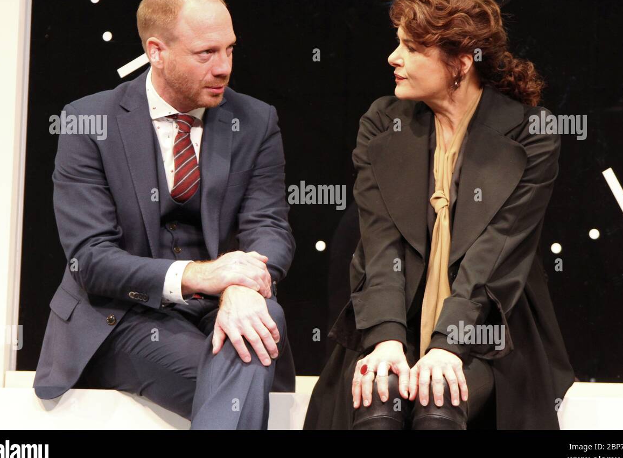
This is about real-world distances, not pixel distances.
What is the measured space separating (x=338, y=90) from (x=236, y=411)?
2410 mm

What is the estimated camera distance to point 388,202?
5.18m

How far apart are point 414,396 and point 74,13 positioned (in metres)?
2.75

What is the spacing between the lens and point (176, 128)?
549 centimetres

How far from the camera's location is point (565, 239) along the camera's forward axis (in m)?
6.70

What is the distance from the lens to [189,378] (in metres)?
4.94

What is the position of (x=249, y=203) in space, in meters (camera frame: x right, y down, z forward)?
(-0.18, -0.07, 5.48)

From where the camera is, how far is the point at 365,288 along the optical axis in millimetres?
5114

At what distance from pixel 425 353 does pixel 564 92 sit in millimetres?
1956

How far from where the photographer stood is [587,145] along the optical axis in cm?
664

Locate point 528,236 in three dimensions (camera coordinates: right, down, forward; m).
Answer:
(0.60, 0.02, 5.14)

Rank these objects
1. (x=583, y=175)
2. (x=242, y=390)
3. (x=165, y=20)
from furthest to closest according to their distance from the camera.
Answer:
(x=583, y=175) > (x=165, y=20) > (x=242, y=390)

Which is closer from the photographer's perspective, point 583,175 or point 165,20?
point 165,20

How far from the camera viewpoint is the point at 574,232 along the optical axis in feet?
22.0

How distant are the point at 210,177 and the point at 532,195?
3.09 ft

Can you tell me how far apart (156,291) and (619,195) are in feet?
7.39

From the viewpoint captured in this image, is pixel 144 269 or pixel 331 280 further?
pixel 331 280

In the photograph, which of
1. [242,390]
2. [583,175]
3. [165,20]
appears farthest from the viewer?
[583,175]

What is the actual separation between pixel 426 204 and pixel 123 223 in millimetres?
874

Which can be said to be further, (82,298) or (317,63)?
(317,63)

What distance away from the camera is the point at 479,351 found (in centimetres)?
480

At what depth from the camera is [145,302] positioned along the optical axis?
5034 mm

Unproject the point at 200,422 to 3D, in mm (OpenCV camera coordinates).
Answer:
(-271, 472, 4530)
